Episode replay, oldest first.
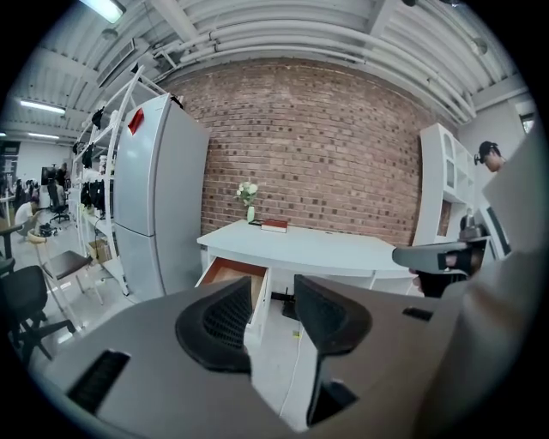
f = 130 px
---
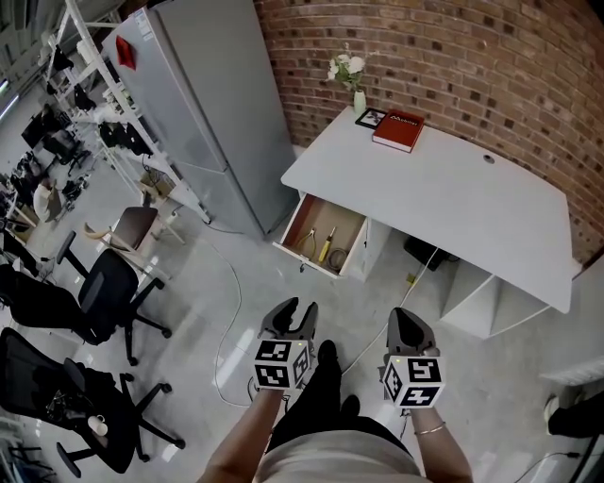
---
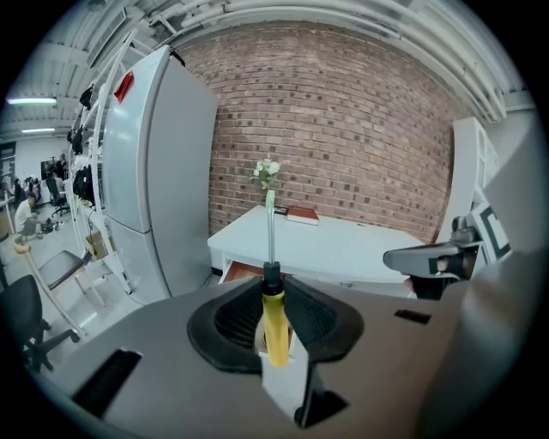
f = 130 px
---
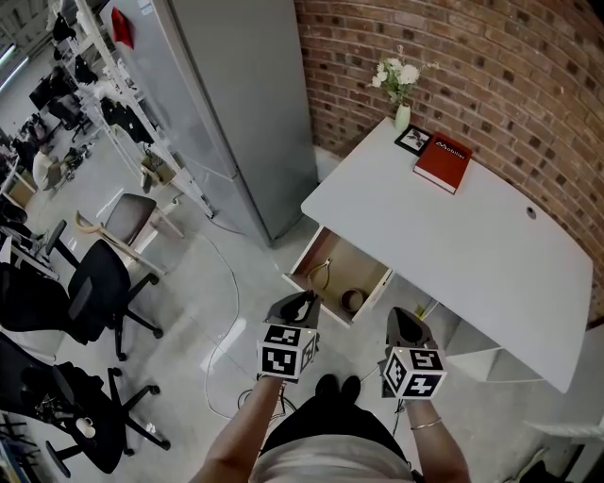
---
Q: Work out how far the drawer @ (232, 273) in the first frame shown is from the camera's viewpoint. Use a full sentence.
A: From where the picture was taken, the drawer @ (232, 273) in the first frame shown is about 0.663 m away.
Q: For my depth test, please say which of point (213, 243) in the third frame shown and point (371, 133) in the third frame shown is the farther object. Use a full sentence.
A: Depth comparison of point (213, 243) in the third frame shown and point (371, 133) in the third frame shown: the farther is point (371, 133) in the third frame shown.
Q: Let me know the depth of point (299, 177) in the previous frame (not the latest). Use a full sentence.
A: The z-distance from the camera to point (299, 177) in the previous frame (not the latest) is 0.831 m.
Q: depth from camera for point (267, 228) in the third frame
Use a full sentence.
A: The distance from the camera to point (267, 228) in the third frame comes out to 0.535 m.
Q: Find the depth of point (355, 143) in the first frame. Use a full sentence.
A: Point (355, 143) in the first frame is at a depth of 0.922 m.
